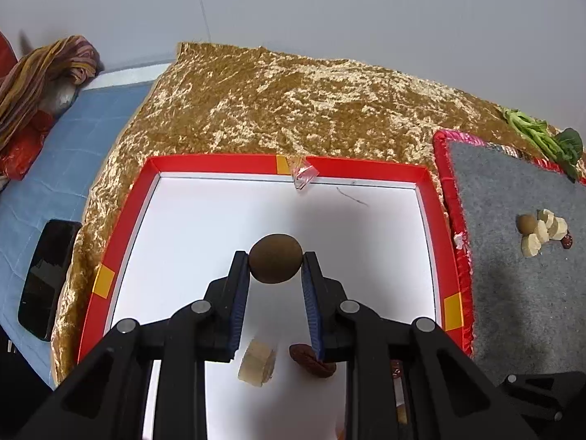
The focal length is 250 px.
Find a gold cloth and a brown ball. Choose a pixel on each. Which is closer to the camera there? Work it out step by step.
Gold cloth: pixel (224, 97), depth ≈ 28.9 cm
Brown ball: pixel (276, 257), depth ≈ 11.8 cm
Compare the depths: 11.8 < 28.9
Answer: brown ball
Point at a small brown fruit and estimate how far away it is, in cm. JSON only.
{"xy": [302, 353], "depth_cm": 12.9}
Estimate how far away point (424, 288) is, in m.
0.16
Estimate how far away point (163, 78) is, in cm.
33.1
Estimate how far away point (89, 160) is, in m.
0.27
